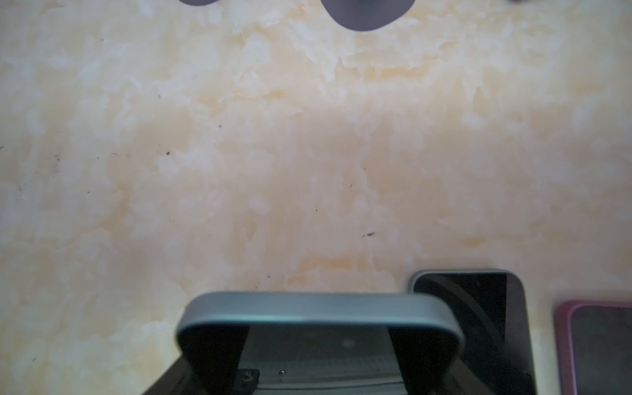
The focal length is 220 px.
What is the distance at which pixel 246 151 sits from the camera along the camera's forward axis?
0.578ft

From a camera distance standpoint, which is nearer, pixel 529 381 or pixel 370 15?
pixel 529 381

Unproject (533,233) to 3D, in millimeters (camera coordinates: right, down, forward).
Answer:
(155, 23, 156)

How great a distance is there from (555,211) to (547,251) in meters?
0.028

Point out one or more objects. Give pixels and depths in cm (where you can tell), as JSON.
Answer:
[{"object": "black phone", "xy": [478, 328], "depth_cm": 14.1}, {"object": "pink-cased phone", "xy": [602, 352]}, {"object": "tabletop", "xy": [239, 154], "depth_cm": 17.6}]

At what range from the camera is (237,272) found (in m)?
0.163

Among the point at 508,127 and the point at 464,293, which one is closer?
the point at 464,293

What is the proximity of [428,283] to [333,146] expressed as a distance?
111mm

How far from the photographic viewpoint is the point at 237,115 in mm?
181

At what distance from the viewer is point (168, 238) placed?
0.558 feet

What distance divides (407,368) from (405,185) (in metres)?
0.122

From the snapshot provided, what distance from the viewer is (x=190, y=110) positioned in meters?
0.184

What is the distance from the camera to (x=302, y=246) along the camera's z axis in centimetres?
16.3

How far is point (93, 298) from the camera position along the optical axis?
16.7 centimetres

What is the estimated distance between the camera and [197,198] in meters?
0.173

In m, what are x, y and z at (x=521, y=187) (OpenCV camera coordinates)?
(0.151, -0.008, 0.161)

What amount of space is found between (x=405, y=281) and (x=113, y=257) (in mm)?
220

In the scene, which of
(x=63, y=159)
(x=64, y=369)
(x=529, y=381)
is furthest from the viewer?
(x=63, y=159)
